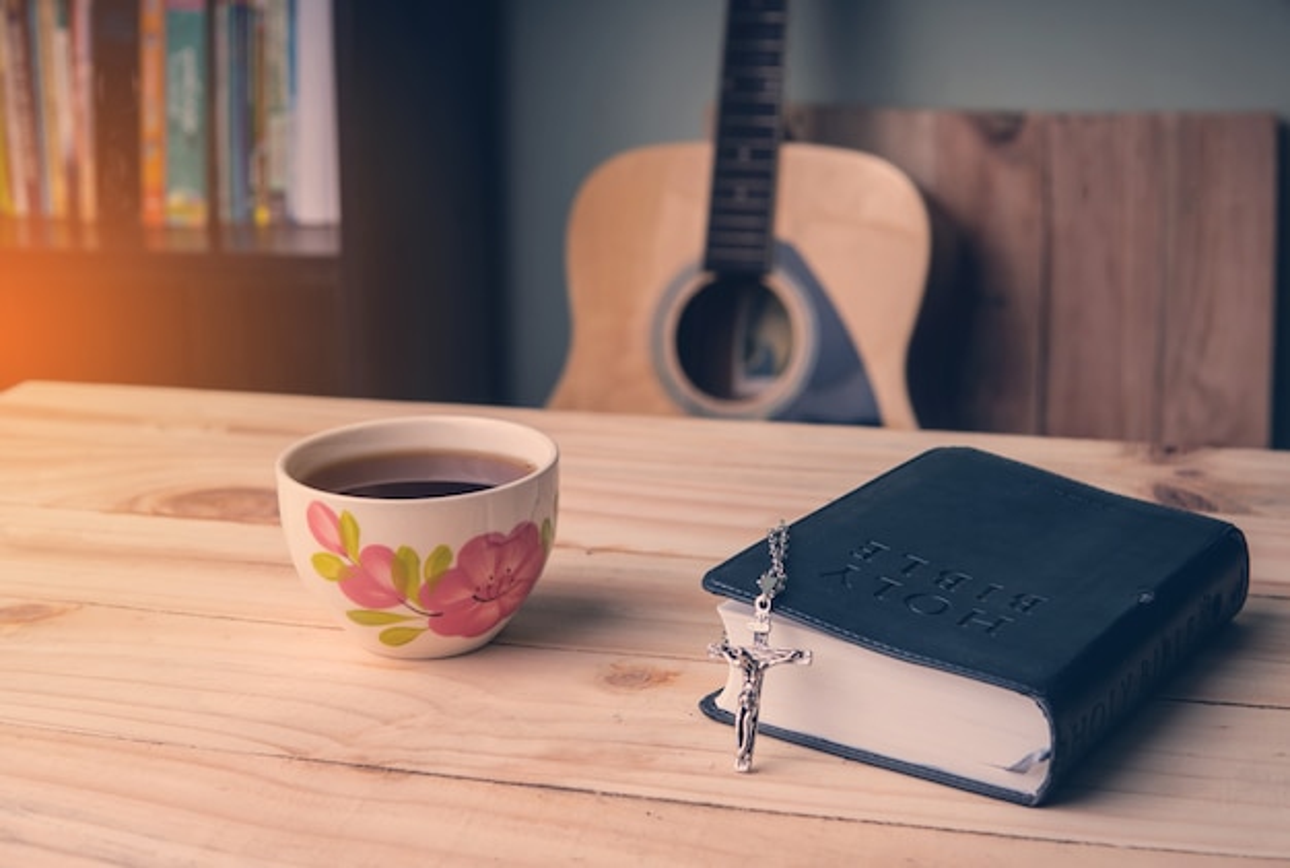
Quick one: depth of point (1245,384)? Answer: 2.14 metres or so.
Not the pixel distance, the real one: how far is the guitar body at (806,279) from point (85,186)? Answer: Around 0.66 metres.
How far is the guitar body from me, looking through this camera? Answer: 2.02 metres, roughly.
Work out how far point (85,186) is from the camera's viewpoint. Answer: It's about 2.24 metres away.
